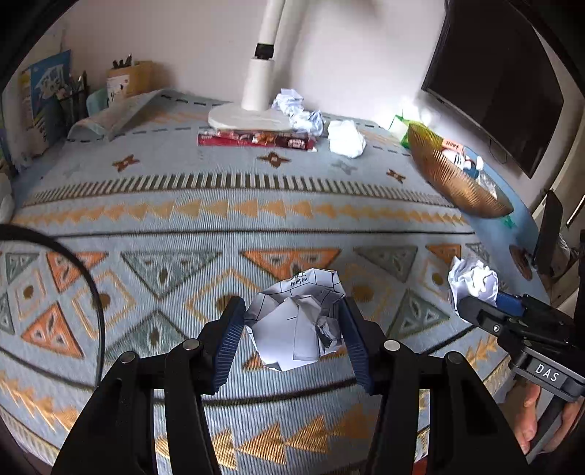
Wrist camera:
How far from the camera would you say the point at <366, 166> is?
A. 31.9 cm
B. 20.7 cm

A

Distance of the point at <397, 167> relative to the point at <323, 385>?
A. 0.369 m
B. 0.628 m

A

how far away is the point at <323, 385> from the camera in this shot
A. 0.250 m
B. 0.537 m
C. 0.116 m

C

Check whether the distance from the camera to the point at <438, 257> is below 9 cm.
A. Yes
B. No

B

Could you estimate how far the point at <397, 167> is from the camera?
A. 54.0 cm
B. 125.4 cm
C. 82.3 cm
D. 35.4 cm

D

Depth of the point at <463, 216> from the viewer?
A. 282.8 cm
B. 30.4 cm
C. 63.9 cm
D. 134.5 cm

B

